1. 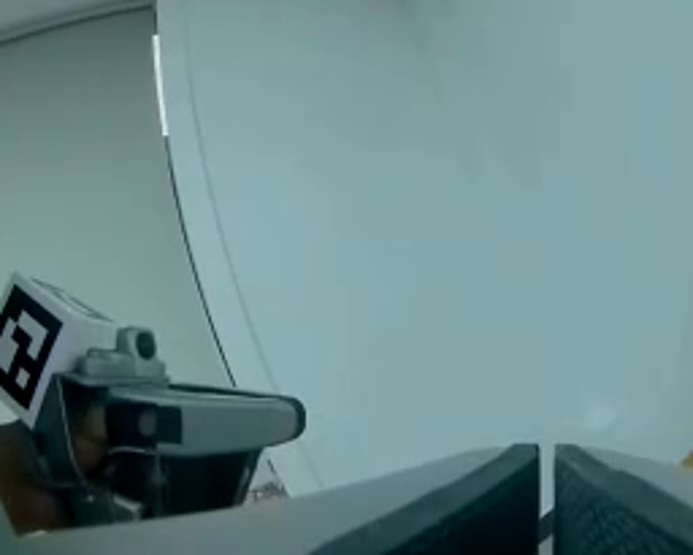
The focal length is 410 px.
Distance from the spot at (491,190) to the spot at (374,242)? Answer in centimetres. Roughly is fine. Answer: ~49 cm
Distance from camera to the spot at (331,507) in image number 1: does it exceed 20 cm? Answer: No
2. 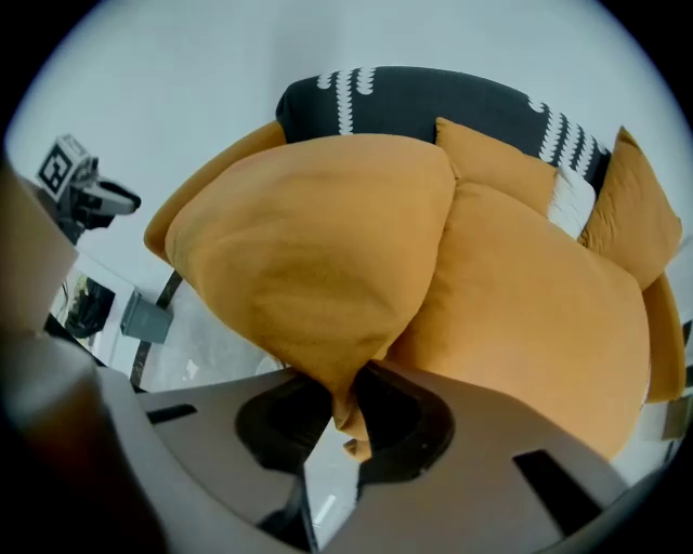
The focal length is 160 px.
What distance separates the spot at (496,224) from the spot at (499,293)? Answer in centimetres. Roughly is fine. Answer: Estimated: 9 cm.
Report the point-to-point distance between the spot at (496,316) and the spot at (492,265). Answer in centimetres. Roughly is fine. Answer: It's about 5 cm.
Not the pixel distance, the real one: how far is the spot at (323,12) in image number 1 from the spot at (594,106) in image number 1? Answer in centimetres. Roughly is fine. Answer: ~117 cm
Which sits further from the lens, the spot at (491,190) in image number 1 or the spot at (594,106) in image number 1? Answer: The spot at (491,190) in image number 1 is farther.
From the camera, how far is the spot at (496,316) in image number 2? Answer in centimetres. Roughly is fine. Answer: Depth: 11 cm.
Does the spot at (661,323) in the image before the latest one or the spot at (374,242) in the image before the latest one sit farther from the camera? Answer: My answer is the spot at (374,242) in the image before the latest one.
